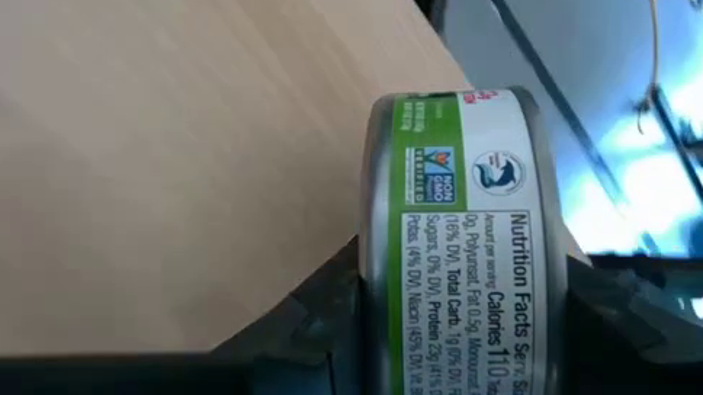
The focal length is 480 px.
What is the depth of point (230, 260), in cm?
13.4
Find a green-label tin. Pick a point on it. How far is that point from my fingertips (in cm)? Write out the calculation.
Where the fingertips would meet: at (437, 261), depth ≈ 10.9 cm
Green-label tin: at (459, 262), depth ≈ 8.0 cm
Forward = object depth − fingertip depth = 8.0 − 10.9 = -2.9 cm
Right of the fingertips ≈ 0.1 cm
Down from the fingertips ≈ -0.5 cm
Distance = √(forward² + right² + down²) = √((-2.9)² + 0.1² + (-0.5)²) = 2.9 cm
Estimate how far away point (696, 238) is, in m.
2.419
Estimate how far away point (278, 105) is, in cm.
14.9
